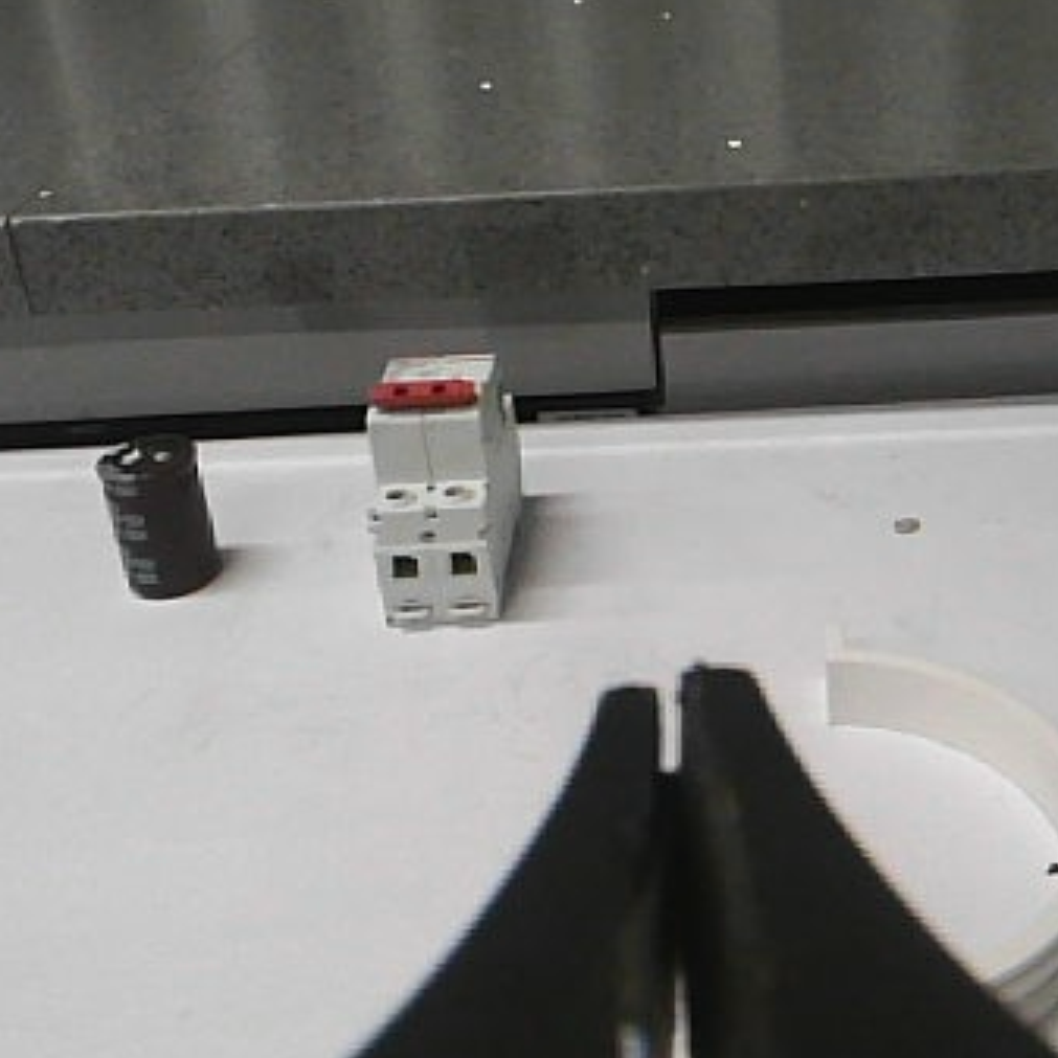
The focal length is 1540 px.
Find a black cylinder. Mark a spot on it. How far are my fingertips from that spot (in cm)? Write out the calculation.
Where the fingertips would meet: at (704, 799), depth: about 11.7 cm
Black cylinder: at (158, 519), depth: about 49.5 cm
Forward = object depth - fingertip depth = 49.5 - 11.7 = 37.8 cm
Right of the fingertips: about -16.4 cm
Down from the fingertips: about 1.4 cm
Distance = sqrt(forward^2 + right^2 + down^2) = sqrt(37.8^2 + (-16.4)^2 + 1.4^2) = 41.2 cm
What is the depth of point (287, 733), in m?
0.437
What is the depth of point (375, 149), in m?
0.613
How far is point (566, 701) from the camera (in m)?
0.440
